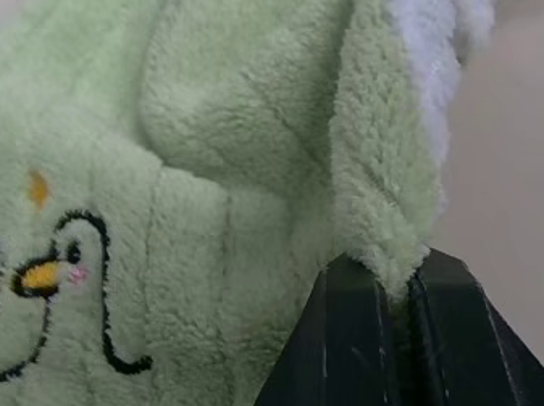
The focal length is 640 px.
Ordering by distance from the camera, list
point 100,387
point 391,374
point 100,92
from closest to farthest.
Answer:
point 391,374
point 100,387
point 100,92

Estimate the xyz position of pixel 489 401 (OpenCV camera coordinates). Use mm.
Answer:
(22, 20, 61)

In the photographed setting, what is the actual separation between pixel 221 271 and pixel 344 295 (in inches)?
1.65

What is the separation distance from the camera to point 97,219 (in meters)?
0.127

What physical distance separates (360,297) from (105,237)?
66 millimetres

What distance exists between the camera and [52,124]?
5.55 inches

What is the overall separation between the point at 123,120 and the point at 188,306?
5.0cm

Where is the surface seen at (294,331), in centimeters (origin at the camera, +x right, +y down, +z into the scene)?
(0.3, 1.4, 7.2)

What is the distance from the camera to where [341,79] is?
94mm

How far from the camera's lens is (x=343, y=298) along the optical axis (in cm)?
7.3

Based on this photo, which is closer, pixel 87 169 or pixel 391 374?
pixel 391 374

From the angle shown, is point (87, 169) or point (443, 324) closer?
point (443, 324)

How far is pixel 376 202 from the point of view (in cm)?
8.3

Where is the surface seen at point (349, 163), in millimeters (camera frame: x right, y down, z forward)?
(11, -5, 86)

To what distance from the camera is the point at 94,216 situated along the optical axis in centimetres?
12.7

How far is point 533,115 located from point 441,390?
0.084m

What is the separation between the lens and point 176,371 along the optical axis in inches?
4.24

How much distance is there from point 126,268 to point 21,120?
4.8cm

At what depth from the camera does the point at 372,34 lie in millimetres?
94

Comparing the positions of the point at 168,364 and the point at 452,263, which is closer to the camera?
the point at 452,263

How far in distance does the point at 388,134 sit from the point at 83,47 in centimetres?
9.8

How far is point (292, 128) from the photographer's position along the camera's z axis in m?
0.113

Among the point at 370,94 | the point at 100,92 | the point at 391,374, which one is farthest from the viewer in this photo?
the point at 100,92
